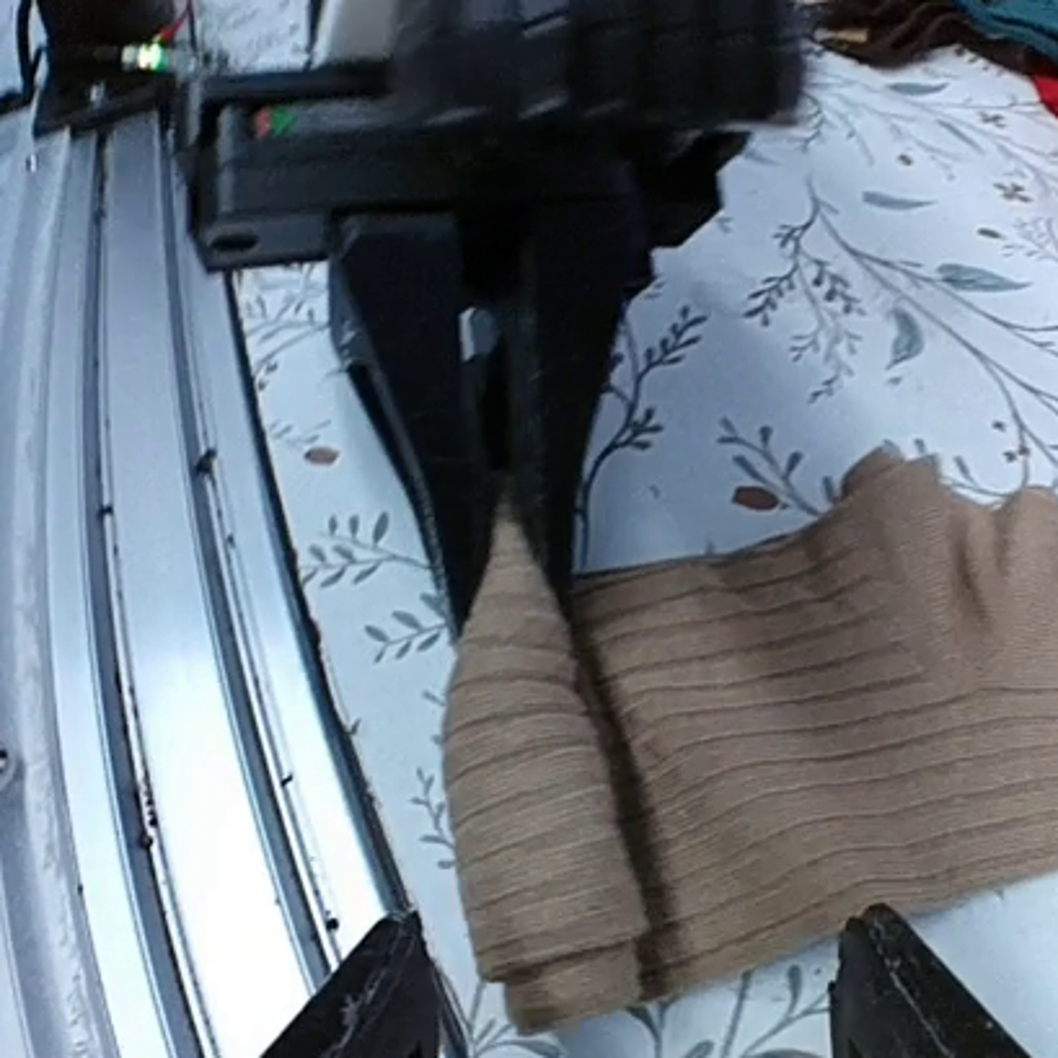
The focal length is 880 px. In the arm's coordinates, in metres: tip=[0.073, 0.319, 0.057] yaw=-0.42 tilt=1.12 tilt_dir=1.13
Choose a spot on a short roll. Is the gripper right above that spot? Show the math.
Short roll: pixel (539, 777)
Going straight down, the gripper lands at: (631, 981)
Error right in the picture ~ -0.013 m
Error up in the picture ~ 0.029 m
Picture right, in the arm's axes = (cos(yaw), sin(yaw)) = (cos(-0.42), sin(-0.42)) = (0.913, -0.408)
Picture up, in the arm's axes = (-sin(yaw), cos(yaw)) = (0.408, 0.913)
Move = error right * picture right + error up * picture up = -0.013 * (0.913, -0.408) + 0.029 * (0.408, 0.913) = (0.000, 0.032) m
Target = tip + move = (0.073, 0.319) + (0.000, 0.032) = (0.073, 0.351) m
Distance to move = sqrt(0.000**2 + 0.032**2) = 0.032 m
Lined up (within 0.02 m)? 0.032 >= 0.02, so no
